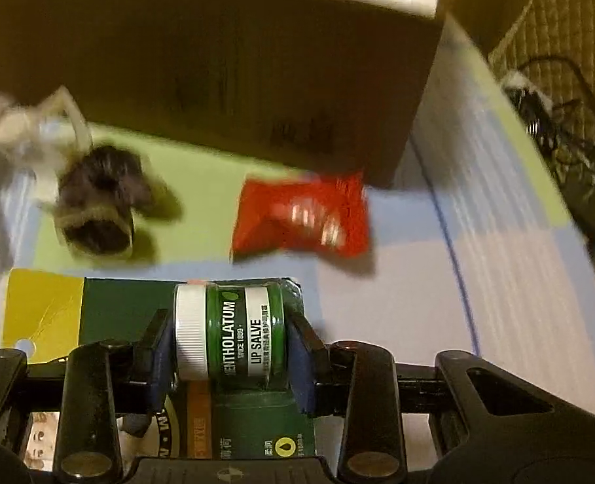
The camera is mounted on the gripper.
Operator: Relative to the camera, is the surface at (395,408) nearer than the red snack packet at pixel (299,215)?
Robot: yes
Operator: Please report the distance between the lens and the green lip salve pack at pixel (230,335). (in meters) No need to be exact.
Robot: 0.13 m
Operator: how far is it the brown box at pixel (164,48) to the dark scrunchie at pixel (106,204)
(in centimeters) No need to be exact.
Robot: 8 cm
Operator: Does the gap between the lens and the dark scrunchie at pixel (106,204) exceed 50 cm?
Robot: no
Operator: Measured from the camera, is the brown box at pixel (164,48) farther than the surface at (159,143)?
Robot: no
